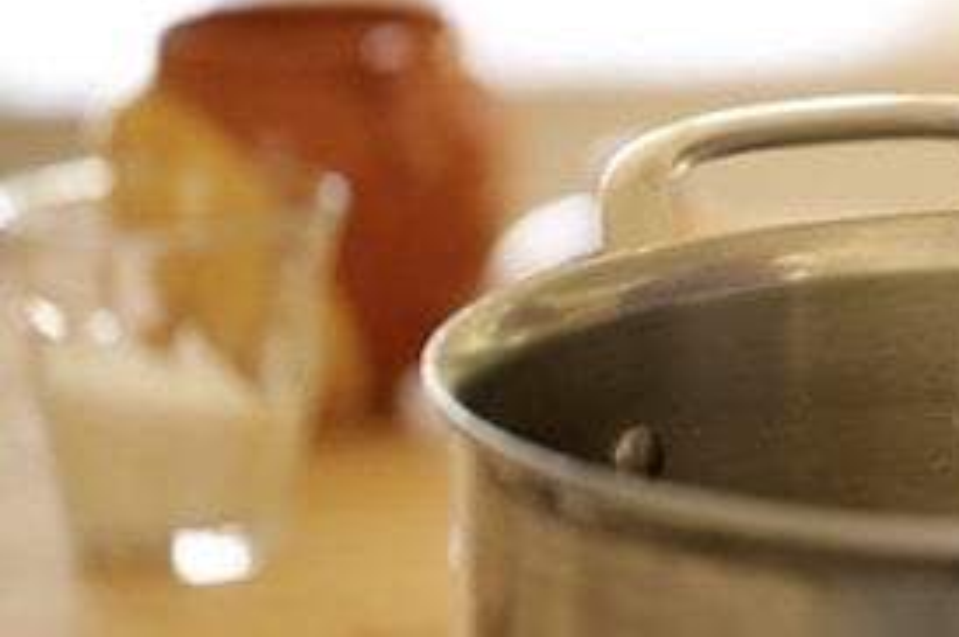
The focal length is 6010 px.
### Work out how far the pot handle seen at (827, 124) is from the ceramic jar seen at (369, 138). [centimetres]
43.8 cm

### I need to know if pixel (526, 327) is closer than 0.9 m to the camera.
Nope

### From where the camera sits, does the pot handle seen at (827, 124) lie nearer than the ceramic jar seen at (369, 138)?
Yep

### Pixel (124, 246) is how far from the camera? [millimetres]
1627 mm

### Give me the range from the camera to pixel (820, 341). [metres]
1.292 m

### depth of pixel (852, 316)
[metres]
1.291 m

